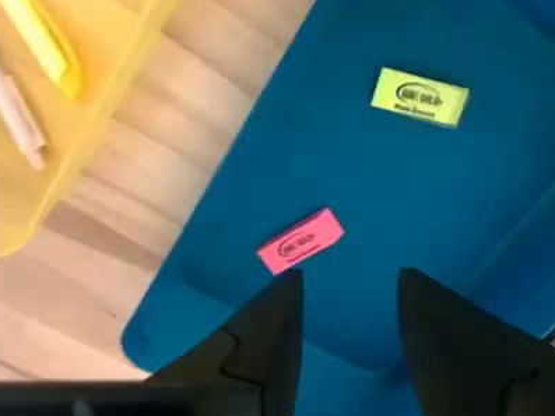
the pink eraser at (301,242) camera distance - 27 centimetres
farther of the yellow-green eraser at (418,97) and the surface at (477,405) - The yellow-green eraser at (418,97)
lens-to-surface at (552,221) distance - 25 centimetres
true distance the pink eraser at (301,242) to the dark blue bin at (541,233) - 14 centimetres
